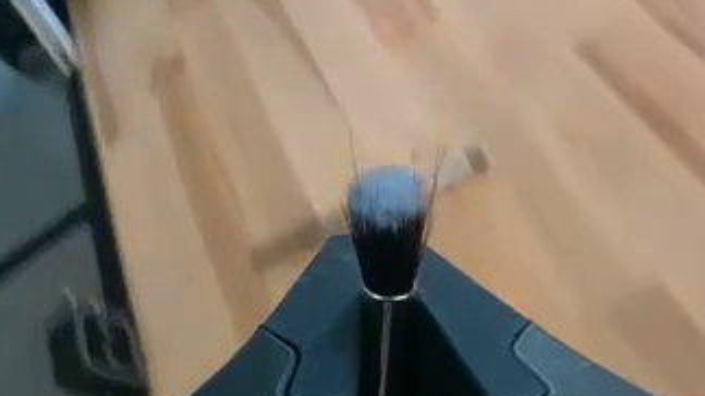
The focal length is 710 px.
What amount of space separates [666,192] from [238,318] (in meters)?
0.24

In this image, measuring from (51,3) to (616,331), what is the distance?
0.59m

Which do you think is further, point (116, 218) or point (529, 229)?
point (116, 218)

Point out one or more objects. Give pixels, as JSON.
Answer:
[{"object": "thin brush", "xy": [384, 236]}]

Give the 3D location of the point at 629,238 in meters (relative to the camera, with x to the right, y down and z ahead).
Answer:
(0.132, 0.019, 0.346)

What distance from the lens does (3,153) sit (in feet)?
6.94

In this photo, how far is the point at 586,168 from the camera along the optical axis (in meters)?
0.37

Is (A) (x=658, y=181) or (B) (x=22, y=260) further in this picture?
(B) (x=22, y=260)

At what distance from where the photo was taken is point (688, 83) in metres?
0.36

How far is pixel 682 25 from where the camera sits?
0.38 meters

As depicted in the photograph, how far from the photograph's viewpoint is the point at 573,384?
2.56 inches

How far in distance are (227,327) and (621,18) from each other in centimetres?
28.9

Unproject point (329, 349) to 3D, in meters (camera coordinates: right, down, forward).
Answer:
(-0.002, 0.015, 0.070)

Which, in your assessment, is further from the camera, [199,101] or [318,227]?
[199,101]

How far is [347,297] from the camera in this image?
8.3 centimetres

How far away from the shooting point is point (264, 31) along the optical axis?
0.53 metres

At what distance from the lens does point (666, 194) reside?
0.35 meters

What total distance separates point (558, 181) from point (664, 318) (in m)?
0.09
